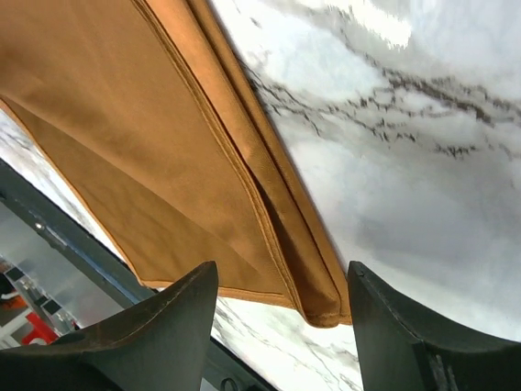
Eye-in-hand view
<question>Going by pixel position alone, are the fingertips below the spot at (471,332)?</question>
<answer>no</answer>
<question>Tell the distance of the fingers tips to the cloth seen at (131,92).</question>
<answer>approx. 11.5 centimeters</answer>
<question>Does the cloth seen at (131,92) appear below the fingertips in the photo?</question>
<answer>no</answer>
